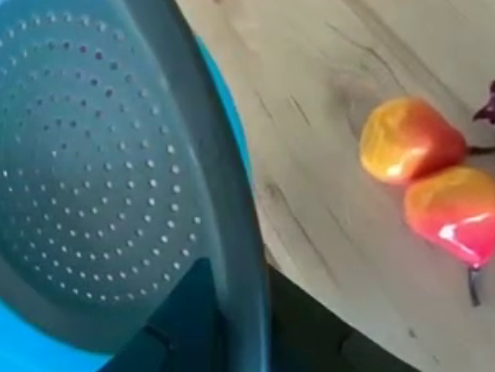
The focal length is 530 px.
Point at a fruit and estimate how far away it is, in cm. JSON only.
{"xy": [413, 145], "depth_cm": 18.7}
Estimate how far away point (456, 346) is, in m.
0.193
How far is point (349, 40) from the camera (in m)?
0.231
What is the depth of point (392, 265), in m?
0.209
